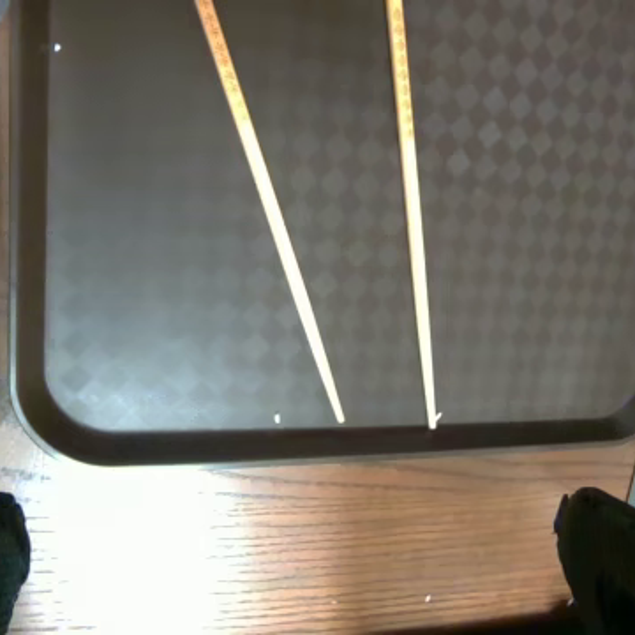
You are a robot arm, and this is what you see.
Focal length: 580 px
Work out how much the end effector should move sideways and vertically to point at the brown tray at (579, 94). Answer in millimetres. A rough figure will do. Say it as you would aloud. right one hundred sixty-seven millimetres; up forty-four millimetres
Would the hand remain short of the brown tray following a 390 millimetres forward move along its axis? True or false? false
